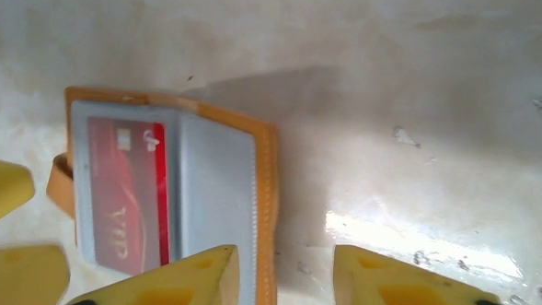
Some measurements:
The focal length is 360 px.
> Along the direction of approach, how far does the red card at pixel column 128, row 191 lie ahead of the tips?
8.8cm along the approach axis.
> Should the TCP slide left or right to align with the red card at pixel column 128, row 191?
I'm going with left.
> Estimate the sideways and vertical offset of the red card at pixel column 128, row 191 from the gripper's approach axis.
You'd move 8.3cm to the left and 4.2cm down.
